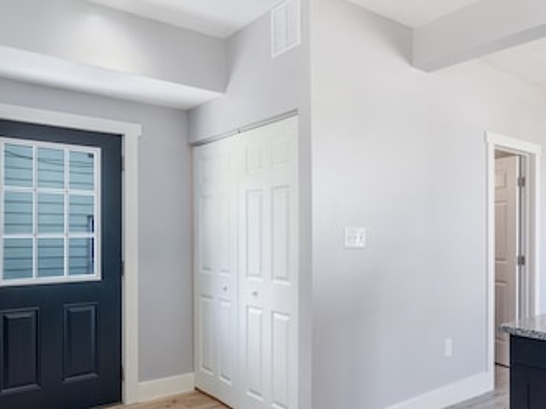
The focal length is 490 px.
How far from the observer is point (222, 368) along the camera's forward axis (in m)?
3.82

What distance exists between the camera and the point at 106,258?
3.95 m

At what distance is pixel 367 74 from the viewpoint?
3127 millimetres

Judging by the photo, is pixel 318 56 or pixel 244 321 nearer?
pixel 318 56

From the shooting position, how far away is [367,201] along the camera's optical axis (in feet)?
10.1

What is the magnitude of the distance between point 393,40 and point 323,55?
0.65 meters

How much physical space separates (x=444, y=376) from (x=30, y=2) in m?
3.56

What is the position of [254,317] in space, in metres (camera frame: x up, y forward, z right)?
(-0.80, 3.43, -0.12)

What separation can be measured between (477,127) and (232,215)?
6.72 ft

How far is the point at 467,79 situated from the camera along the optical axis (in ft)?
12.1

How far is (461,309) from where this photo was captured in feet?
11.6

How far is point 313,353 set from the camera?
2.79 metres

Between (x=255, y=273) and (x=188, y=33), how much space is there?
173 centimetres

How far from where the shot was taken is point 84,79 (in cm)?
359

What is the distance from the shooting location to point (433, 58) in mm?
3233

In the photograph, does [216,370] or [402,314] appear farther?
[216,370]

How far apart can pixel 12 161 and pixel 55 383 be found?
1562 mm

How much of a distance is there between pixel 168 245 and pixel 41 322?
1034mm

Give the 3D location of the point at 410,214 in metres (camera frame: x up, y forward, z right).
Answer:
(-0.07, 3.28, 0.96)

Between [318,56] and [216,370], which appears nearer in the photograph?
[318,56]

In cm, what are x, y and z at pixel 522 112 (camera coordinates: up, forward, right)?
(83, 410, 222)
